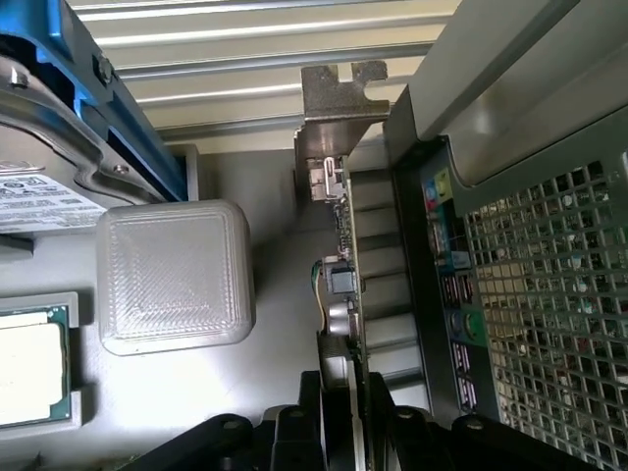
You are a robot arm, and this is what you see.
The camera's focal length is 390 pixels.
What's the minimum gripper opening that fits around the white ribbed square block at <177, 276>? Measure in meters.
Around 0.030 m across.

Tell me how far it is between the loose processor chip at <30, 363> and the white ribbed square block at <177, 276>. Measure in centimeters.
Just about 16.2 cm.

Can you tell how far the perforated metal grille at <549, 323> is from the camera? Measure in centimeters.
About 13.2 cm from the camera.

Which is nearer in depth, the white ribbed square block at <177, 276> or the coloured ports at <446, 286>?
The white ribbed square block, by the look of it.

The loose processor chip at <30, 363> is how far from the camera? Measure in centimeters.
Close to 18.3 cm.

